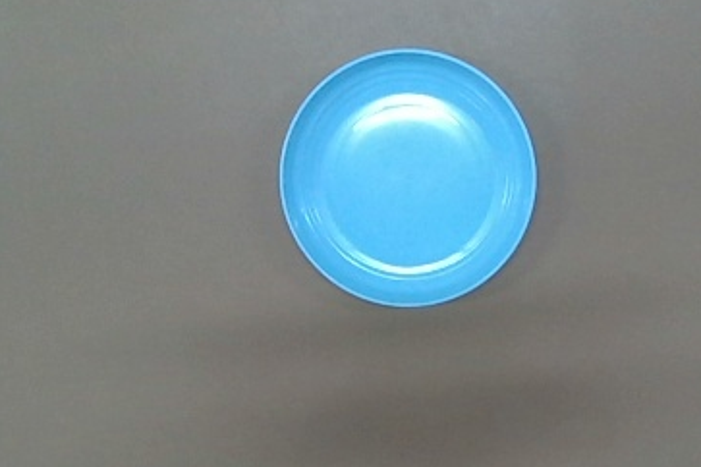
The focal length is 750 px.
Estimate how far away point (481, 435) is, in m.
0.648
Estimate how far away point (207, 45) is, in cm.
57.7
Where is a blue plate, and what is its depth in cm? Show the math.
Position in the image: (406, 159)
Endpoints: (280, 178), (535, 178)
Size in pixels = 535 − 280 = 255 px
Actual size ≈ 19.7 cm
Depth = focal length × actual size / size in pixels = 750 × 19.7 / 255 = 57.9 cm
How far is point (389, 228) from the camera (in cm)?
60.2
